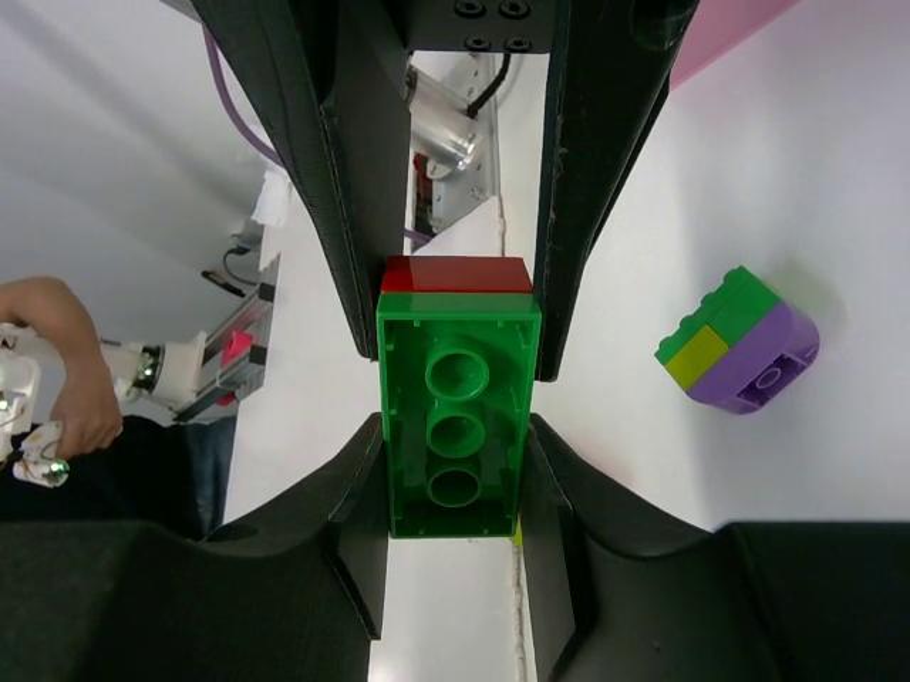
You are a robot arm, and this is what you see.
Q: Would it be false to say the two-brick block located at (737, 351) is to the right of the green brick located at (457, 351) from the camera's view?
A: no
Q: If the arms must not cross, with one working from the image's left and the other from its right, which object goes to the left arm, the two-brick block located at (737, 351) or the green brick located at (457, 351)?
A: the green brick
